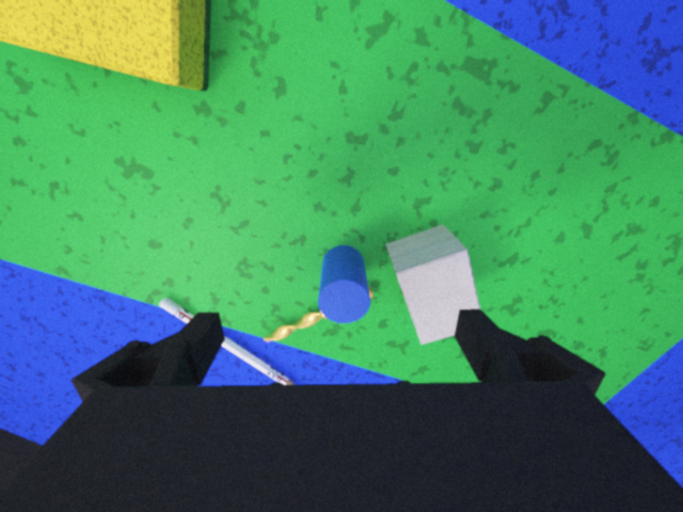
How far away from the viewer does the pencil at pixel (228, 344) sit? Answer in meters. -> 0.227 metres
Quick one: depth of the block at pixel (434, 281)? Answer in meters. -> 0.162 metres
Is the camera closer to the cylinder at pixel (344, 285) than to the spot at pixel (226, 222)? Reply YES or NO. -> YES
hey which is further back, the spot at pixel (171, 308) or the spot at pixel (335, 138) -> The spot at pixel (171, 308)
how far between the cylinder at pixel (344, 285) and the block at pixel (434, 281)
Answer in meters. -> 0.051 metres
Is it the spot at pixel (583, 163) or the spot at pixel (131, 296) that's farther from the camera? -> The spot at pixel (131, 296)
